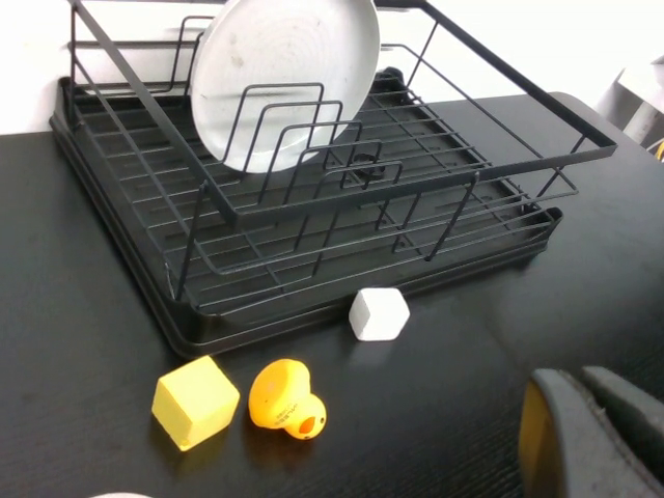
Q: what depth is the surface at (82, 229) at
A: 50.2 centimeters
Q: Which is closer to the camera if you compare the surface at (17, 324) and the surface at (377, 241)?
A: the surface at (17, 324)
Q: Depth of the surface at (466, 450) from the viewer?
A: 45.1 centimeters
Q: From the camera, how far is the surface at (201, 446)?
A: 39.1 centimeters
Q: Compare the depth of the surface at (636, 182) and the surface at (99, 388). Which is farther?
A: the surface at (636, 182)
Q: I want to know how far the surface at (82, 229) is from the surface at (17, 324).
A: 10.7 centimeters
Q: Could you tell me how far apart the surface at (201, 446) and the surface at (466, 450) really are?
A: 18.8 centimeters
